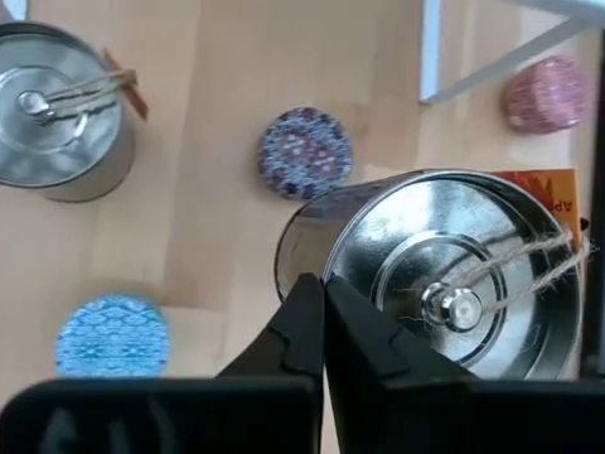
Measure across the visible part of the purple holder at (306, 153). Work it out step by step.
Physical span ~ 6.4 cm
Opposite edges: (260, 175), (345, 132)
Span in the image = sqrt((345 - 260)**2 + (175 - 132)**2) = 95 px
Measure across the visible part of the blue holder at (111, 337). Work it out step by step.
Physical span ~ 6.0 cm
Opposite edges: (57, 335), (168, 335)
Span in the image = 168 - 57 = 111 px
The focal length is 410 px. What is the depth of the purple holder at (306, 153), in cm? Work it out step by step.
Distance = focal length * physical span / span in the image = 410 * 6.4 / 95 = 27.6 cm
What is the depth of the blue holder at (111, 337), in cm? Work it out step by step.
Distance = focal length * physical span / span in the image = 410 * 6.0 / 111 = 22.2 cm
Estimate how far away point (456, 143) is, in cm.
34.9
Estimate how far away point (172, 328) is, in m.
0.278
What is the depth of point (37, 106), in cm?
17.9
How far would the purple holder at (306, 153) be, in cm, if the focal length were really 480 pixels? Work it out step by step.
Distance = focal length * physical span / span in the image = 480 * 6.4 / 95 = 32.3 cm
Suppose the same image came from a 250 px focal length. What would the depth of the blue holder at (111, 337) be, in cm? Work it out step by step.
Distance = focal length * physical span / span in the image = 250 * 6.0 / 111 = 13.5 cm
